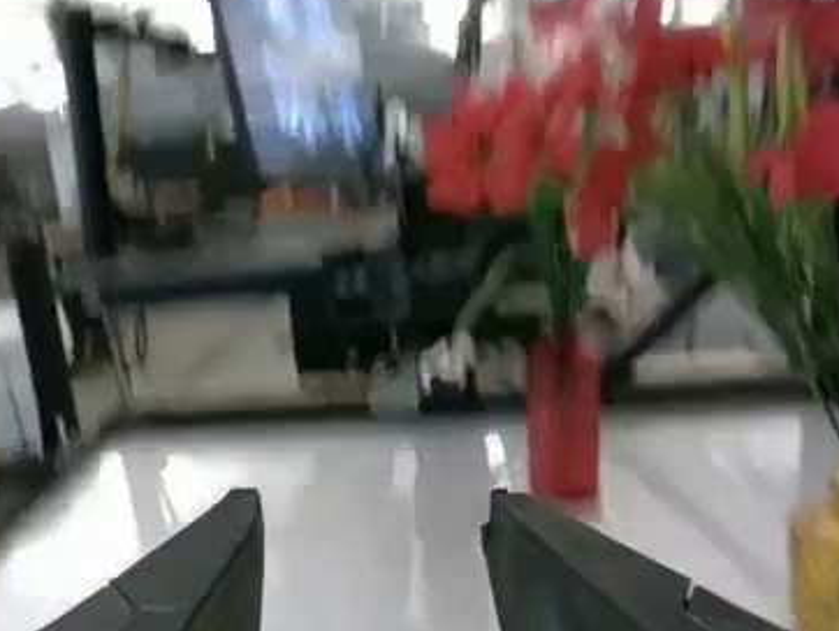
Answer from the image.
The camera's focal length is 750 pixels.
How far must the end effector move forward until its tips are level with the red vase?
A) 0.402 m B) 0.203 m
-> A
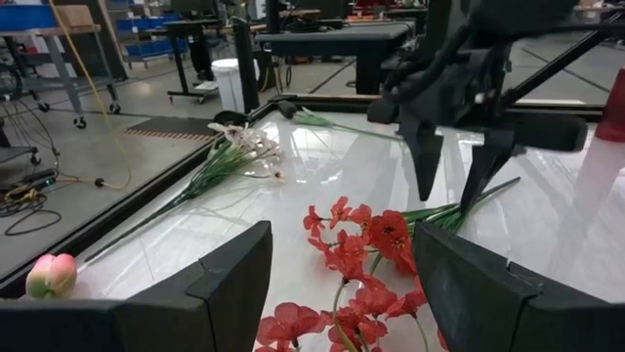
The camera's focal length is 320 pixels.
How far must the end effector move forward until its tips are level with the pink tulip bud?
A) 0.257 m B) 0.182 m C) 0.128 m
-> C
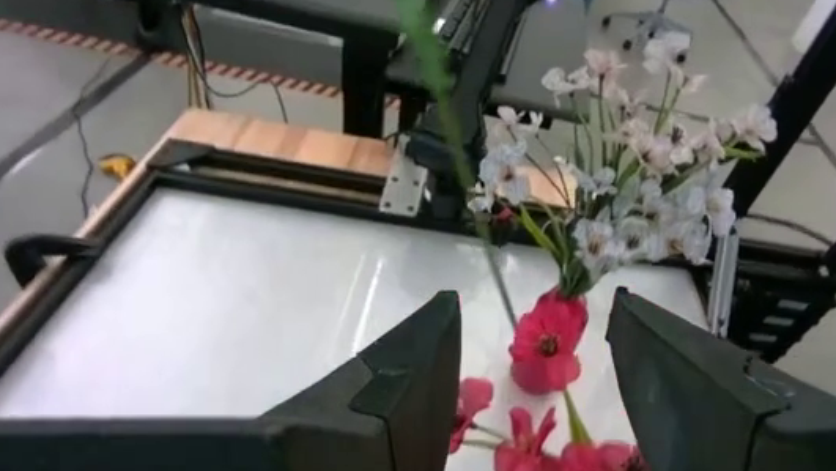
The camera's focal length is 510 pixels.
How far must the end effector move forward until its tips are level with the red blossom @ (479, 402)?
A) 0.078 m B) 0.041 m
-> A
